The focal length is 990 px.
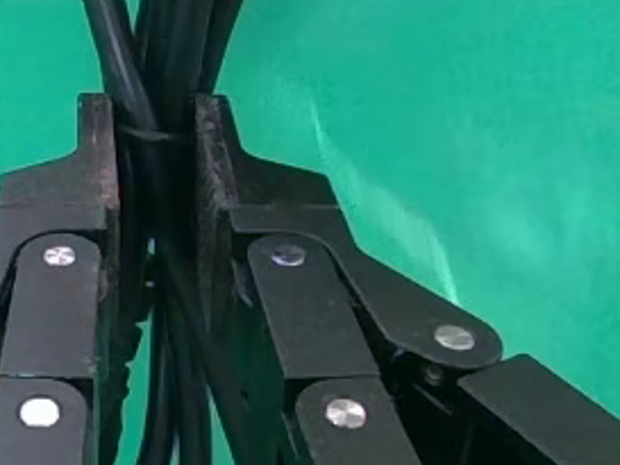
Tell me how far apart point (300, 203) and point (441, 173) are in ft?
0.768

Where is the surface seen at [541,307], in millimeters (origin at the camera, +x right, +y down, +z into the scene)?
(73, 24, 354)

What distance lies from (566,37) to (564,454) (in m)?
0.304

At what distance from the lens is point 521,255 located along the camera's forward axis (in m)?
0.358

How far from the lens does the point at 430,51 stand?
1.236 feet

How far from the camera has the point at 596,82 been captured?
0.377 metres

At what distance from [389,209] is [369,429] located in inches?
10.41

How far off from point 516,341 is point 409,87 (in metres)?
0.096

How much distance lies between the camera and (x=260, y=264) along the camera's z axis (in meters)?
0.121

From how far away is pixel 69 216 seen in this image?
0.125 meters

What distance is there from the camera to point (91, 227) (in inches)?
4.79

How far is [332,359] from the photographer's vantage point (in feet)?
0.348

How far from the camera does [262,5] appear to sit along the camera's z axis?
1.241 feet

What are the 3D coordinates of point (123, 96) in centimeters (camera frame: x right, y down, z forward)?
(-2.9, -2.1, 15.2)

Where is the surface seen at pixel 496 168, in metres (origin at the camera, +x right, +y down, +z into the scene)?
(0.063, -0.023, 0.366)

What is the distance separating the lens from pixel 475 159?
36.7 cm
